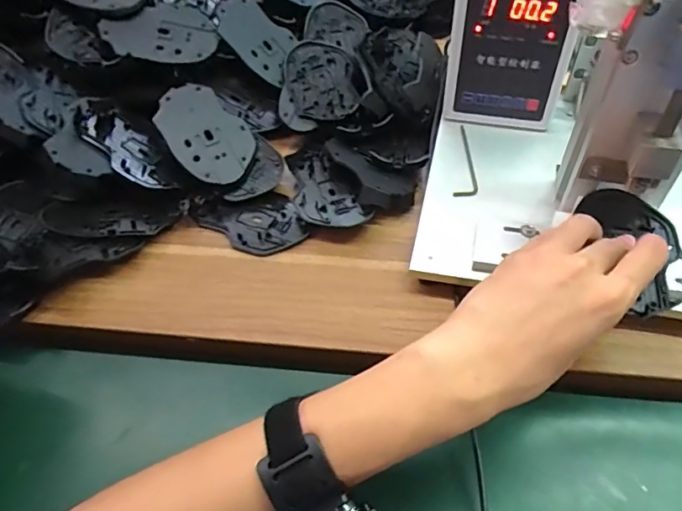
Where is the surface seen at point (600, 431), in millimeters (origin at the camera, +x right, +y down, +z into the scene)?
(190, 130, 354)

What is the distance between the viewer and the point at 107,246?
439mm

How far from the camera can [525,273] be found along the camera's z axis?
28.6 cm

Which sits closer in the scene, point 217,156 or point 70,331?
point 70,331

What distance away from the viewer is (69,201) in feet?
1.530

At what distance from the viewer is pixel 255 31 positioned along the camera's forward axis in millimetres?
575

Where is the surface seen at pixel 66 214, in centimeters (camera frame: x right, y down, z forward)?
(-23.9, -3.5, 46.1)

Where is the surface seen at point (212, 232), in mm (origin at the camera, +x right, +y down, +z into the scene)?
(-117, -20, 472)

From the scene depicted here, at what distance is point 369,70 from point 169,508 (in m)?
0.439

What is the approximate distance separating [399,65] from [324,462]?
0.487 meters

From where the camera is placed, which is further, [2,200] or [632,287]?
[2,200]

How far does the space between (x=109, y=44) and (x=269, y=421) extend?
1.486 ft

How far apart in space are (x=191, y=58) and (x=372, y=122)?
20.3 cm

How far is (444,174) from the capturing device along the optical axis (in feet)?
1.571

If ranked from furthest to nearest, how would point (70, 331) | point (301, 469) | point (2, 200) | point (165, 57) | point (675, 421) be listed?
point (165, 57)
point (2, 200)
point (70, 331)
point (675, 421)
point (301, 469)

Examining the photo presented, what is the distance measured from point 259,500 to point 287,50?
1.589 feet

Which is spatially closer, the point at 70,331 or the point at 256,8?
the point at 70,331

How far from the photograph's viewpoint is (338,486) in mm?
265

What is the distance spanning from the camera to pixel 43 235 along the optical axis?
1.441ft

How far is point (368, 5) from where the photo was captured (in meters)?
0.657

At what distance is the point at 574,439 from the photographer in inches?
13.82

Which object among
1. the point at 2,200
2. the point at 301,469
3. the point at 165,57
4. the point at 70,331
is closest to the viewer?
the point at 301,469

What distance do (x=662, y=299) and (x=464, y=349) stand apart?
0.516 feet
